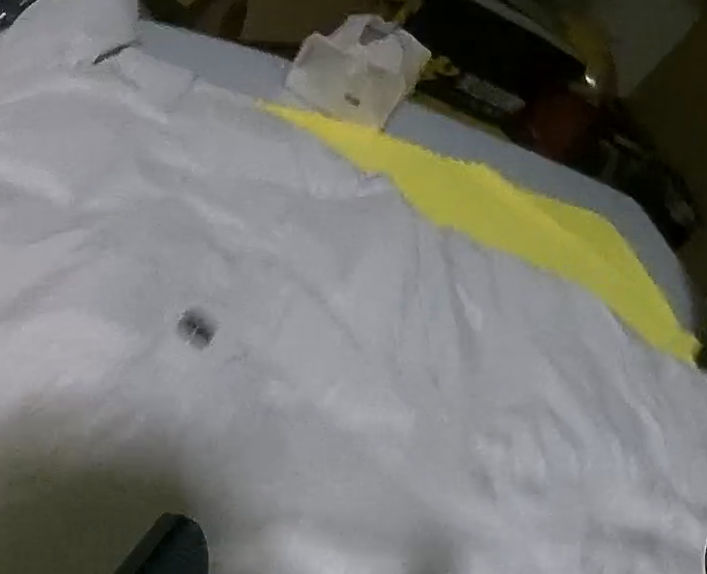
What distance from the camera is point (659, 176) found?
1.910 metres

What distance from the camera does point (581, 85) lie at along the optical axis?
1742 mm

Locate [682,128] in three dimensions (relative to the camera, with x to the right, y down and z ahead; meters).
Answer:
(1.313, -0.688, 2.110)

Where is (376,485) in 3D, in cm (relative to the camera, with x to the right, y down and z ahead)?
(0.9, 9.2, 26.6)

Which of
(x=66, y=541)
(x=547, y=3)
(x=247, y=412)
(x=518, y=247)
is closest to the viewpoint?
(x=66, y=541)

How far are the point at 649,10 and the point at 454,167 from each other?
6.742 ft

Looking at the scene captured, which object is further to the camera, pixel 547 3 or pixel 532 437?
pixel 547 3

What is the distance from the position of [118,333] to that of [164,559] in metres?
0.188

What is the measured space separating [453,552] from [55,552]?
17.3 cm

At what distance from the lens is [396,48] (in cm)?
54.2

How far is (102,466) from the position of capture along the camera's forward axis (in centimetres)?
21.9

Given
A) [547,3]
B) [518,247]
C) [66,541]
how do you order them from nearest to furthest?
[66,541] → [518,247] → [547,3]

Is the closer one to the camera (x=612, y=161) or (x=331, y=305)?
(x=331, y=305)

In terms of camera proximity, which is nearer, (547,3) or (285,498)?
(285,498)

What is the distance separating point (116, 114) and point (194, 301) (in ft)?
0.485

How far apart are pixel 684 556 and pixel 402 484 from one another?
211 millimetres

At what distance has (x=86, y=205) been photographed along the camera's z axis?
0.990ft

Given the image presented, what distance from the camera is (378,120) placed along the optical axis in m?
0.524

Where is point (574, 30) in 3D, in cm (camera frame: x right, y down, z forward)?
(70.7, -89.1, 178.7)

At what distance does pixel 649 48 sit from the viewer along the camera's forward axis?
218.0cm

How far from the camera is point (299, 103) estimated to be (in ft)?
1.691

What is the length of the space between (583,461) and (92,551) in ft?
0.949

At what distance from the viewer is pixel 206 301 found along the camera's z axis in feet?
0.985
